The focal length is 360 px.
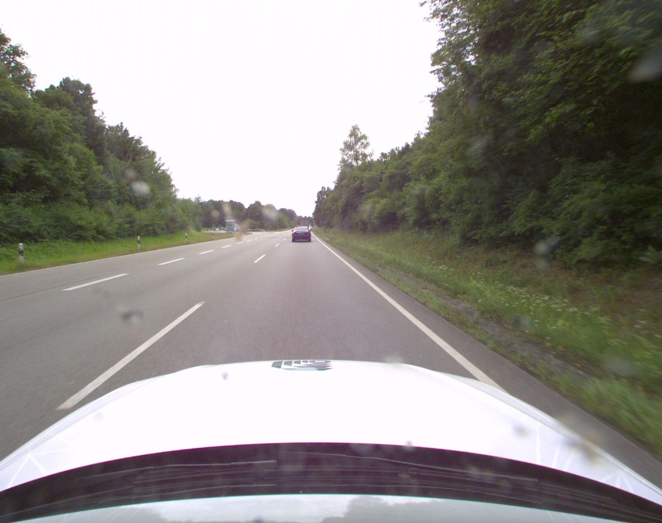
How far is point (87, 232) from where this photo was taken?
23.3 metres

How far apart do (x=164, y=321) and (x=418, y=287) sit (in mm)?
5519

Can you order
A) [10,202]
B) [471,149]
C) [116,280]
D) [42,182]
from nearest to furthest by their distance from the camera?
1. [116,280]
2. [471,149]
3. [10,202]
4. [42,182]

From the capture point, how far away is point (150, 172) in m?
48.8

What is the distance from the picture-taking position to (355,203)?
4603cm

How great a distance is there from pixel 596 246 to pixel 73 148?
34408mm

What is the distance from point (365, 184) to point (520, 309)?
1420 inches

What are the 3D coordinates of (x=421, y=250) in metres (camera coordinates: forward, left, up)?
(18.00, -4.23, 0.58)

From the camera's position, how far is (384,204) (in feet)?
100

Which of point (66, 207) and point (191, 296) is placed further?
point (66, 207)

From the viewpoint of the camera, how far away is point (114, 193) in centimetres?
3163

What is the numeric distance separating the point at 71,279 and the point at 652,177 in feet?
48.3

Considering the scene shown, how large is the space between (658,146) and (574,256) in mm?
3540

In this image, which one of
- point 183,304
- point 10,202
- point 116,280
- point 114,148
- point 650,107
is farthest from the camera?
point 114,148

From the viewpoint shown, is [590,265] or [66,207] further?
[66,207]

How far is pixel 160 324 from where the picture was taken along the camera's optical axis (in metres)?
5.58

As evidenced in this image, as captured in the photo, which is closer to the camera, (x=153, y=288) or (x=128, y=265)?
(x=153, y=288)

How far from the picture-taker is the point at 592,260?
8.54 m

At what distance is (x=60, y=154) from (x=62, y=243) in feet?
19.8

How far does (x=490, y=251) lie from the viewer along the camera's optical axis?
13.1 meters

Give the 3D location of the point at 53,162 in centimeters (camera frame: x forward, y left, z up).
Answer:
(2262, 1928, 669)

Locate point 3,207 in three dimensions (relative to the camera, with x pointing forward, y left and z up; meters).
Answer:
(17.75, 17.87, 2.84)

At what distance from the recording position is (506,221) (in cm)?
1245
